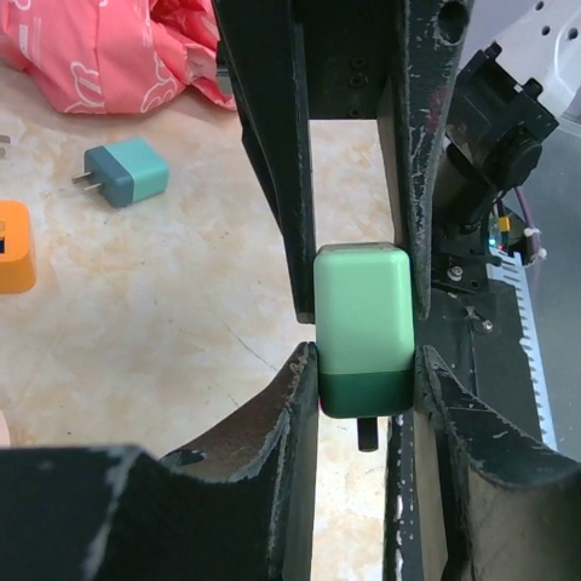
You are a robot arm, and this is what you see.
Query: How wide do my fingers need to spread to hold the teal adapter located at (126, 168)? Reply in plain English.
Result: Best guess: 0.062 m.
